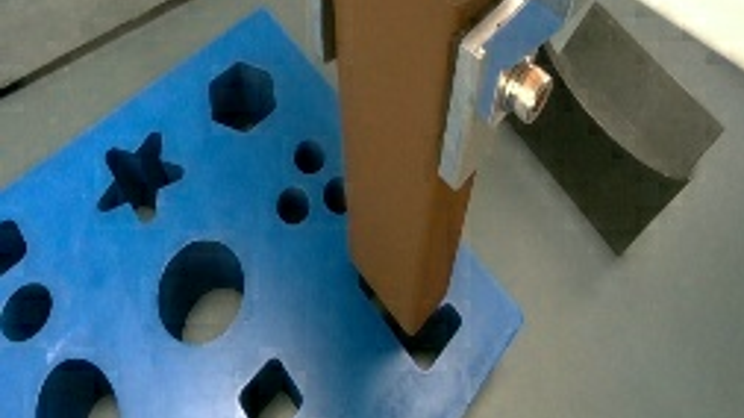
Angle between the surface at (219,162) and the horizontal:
0 deg
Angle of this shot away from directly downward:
30 deg
